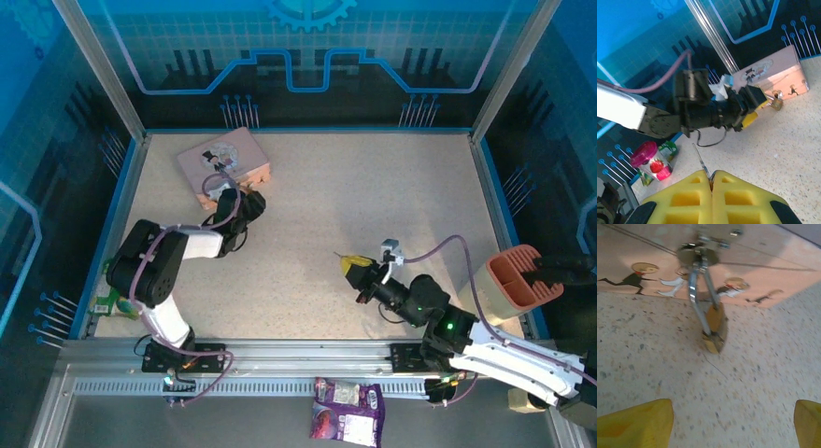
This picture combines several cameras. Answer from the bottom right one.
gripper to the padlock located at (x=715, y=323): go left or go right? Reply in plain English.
Pretty sure it's left.

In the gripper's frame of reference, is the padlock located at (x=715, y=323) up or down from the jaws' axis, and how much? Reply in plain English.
Moving 21 mm up aligns it.

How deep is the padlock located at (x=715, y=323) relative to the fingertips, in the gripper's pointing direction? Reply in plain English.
About 55 mm, forward only.

